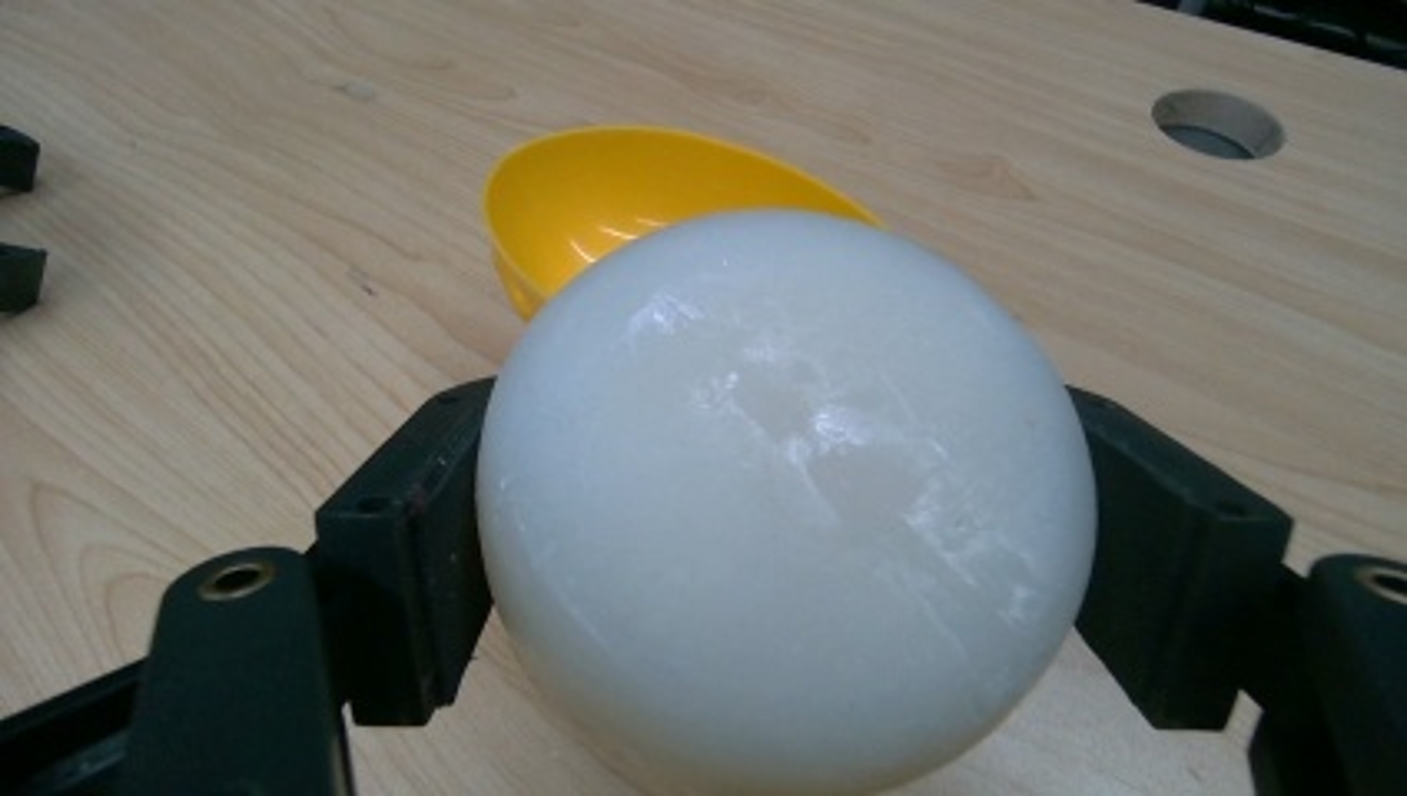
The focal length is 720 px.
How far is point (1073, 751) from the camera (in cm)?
16.1
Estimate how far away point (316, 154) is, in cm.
29.7
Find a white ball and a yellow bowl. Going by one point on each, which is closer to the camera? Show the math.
White ball: pixel (788, 482), depth ~ 6.6 cm
Yellow bowl: pixel (592, 187), depth ~ 21.2 cm
Depths: 6.6 < 21.2
Answer: white ball
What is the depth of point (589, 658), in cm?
6.5
